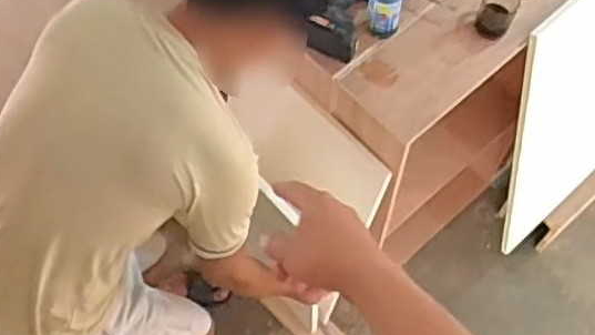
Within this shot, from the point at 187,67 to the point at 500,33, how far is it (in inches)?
27.80

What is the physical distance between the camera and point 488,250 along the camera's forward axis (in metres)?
2.667

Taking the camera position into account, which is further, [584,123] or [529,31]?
[584,123]

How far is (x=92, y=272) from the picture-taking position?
4.115 feet

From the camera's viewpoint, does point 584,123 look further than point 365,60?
Yes

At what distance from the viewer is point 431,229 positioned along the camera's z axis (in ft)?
8.976

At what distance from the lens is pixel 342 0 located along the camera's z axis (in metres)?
1.540

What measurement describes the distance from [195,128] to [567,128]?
5.082 feet

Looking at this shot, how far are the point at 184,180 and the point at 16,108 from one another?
0.306m

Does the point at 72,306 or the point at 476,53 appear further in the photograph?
the point at 476,53

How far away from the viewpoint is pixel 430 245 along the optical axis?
276.0 centimetres

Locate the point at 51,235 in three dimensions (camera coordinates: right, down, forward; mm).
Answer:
(-386, 107, 1192)

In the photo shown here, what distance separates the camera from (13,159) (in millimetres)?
1205

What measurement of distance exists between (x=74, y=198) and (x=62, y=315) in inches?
9.83

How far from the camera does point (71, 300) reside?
4.211ft

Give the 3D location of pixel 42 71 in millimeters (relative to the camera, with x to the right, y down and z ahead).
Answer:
(-408, -154, 1221)

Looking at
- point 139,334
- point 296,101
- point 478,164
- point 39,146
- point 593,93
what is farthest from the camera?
point 478,164

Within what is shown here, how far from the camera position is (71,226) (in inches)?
46.79

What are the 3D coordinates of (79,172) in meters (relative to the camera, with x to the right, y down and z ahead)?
(-0.336, 0.008, 1.170)

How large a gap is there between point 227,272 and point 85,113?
16.63 inches

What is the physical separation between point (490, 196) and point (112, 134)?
1766 millimetres

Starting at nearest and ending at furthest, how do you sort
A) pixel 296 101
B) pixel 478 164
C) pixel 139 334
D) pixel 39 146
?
pixel 39 146 < pixel 139 334 < pixel 296 101 < pixel 478 164

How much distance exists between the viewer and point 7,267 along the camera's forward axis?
1.265 meters
